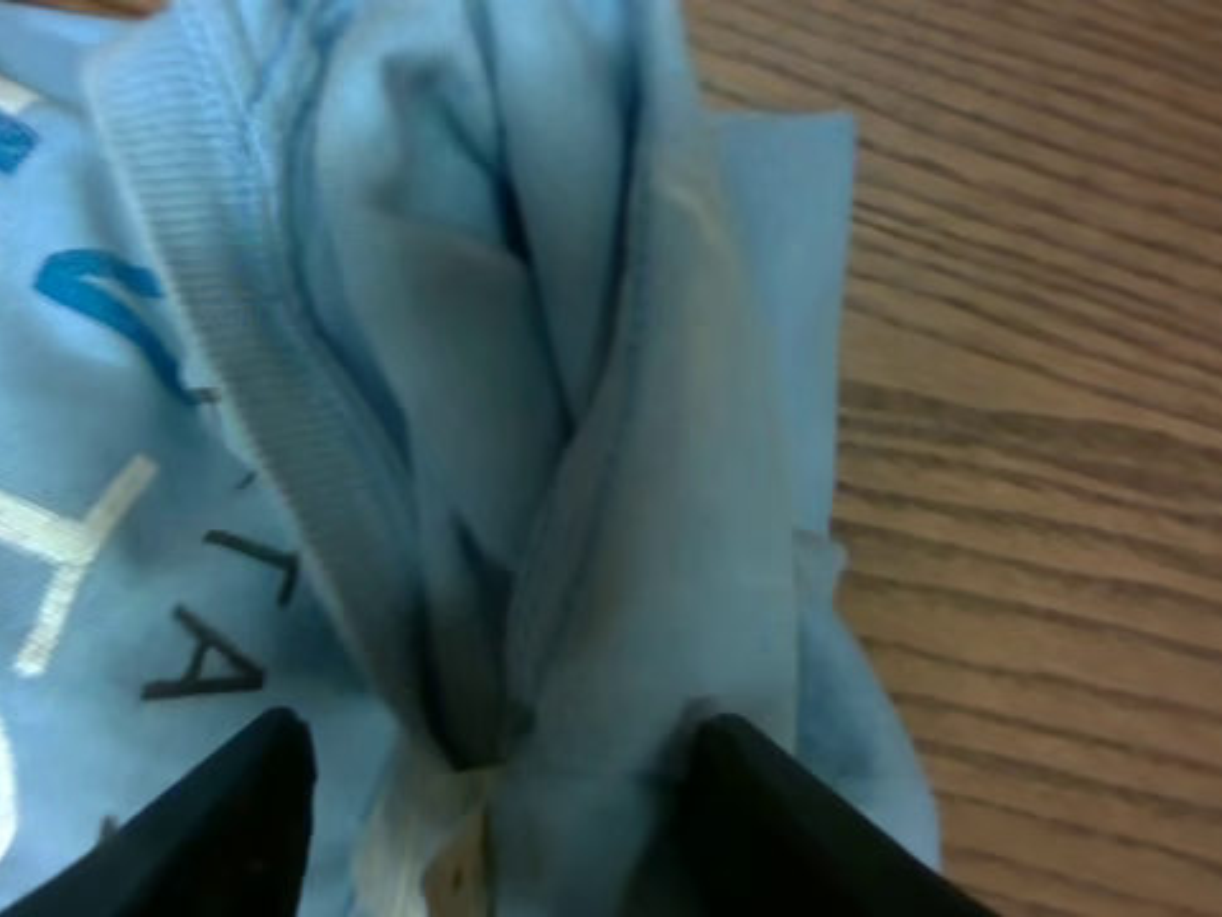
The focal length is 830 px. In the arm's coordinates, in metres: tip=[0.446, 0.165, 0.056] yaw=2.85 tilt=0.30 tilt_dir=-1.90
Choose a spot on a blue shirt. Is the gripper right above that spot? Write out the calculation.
Blue shirt: at (533, 383)
Going straight down, the gripper lands at: (497, 758)
Offset right in the image ≈ 0.004 m
Offset up in the image ≈ 0.042 m
Image right, in the arm's axes = (cos(yaw), sin(yaw)) = (cos(2.85), sin(2.85)) = (-0.958, 0.287)
Image up, in the arm's axes = (-sin(yaw), cos(yaw)) = (-0.287, -0.958)
Move = offset right * image right + offset up * image up = 0.004 * (-0.958, 0.287) + 0.042 * (-0.287, -0.958) = (-0.016, -0.039) m
Target = tip + move = (0.446, 0.165) + (-0.016, -0.039) = (0.430, 0.126) m
Length of the move = sqrt((-0.016)^2 + (-0.039)^2) = 0.042 m
Lined up (within 0.02 m)? 0.042 >= 0.02, so no
